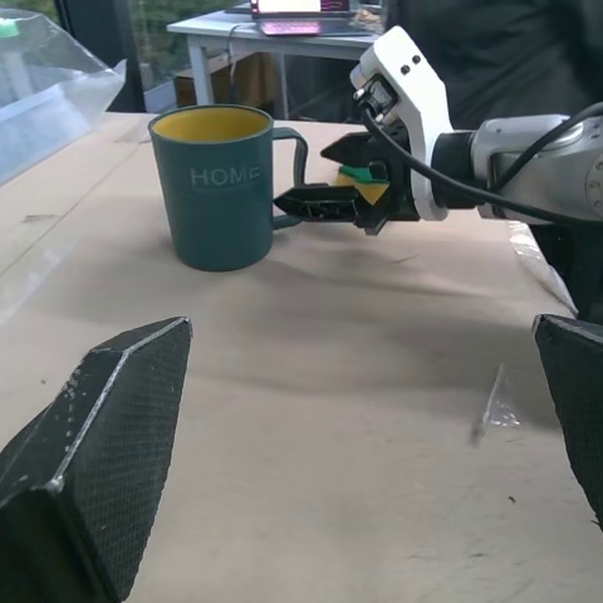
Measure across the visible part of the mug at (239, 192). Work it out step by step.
Real span ≈ 11.2 cm
Endpoints: (222, 106), (254, 263)
Apparent span = √((254 - 222)² + (263 - 106)²) = 160 px
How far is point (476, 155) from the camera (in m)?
0.282
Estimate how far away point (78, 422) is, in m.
0.062
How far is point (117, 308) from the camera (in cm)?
31.5
